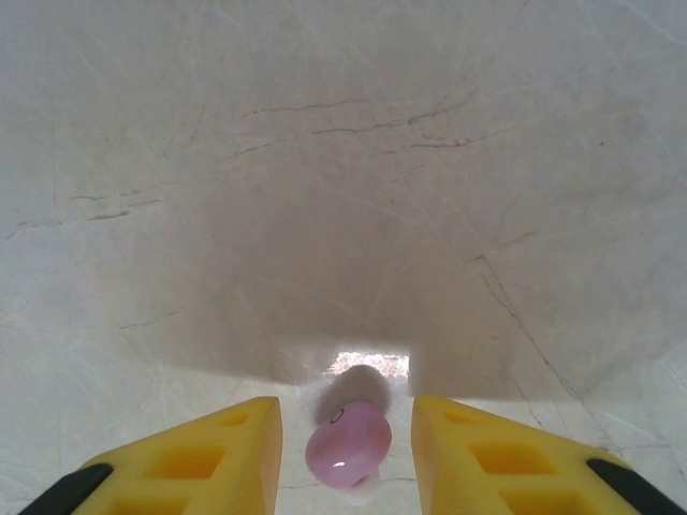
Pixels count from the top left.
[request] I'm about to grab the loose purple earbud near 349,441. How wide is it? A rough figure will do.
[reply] 2 centimeters
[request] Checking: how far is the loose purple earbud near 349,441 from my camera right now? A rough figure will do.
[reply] 9 centimeters
